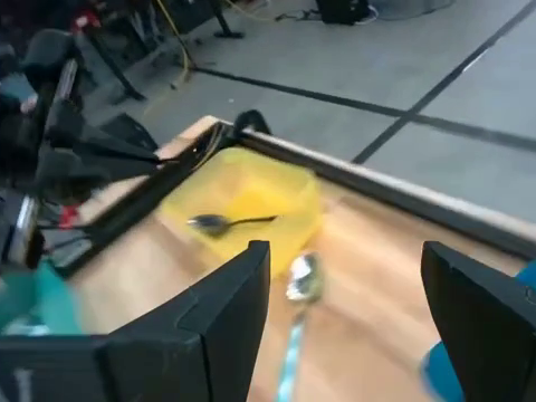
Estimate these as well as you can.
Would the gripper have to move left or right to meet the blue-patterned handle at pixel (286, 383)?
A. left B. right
A. left
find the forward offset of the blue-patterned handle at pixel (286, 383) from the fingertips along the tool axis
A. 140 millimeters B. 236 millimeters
A. 140 millimeters
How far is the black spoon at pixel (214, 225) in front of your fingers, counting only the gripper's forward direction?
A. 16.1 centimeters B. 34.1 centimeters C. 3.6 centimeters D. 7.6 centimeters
B. 34.1 centimeters
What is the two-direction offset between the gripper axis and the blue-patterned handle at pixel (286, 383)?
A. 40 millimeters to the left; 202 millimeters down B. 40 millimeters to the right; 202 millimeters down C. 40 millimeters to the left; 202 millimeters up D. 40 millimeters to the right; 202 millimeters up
A. 40 millimeters to the left; 202 millimeters down
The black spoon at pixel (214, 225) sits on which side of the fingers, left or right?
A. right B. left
B. left
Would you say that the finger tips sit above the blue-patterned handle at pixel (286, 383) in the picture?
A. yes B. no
A. yes
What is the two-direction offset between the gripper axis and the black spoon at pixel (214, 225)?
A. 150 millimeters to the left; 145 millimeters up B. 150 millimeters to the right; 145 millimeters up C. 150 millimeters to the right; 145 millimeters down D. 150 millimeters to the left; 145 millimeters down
D. 150 millimeters to the left; 145 millimeters down
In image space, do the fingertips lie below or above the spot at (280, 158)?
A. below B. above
A. below
